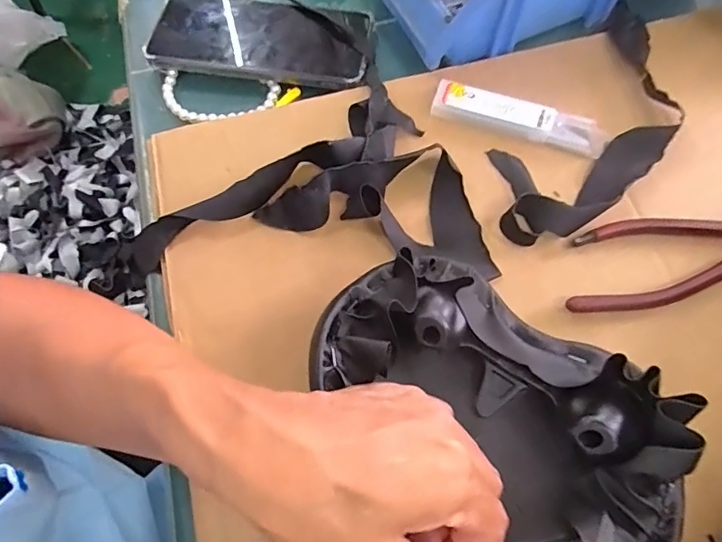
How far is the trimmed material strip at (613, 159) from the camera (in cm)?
33.2
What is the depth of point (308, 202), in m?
0.30
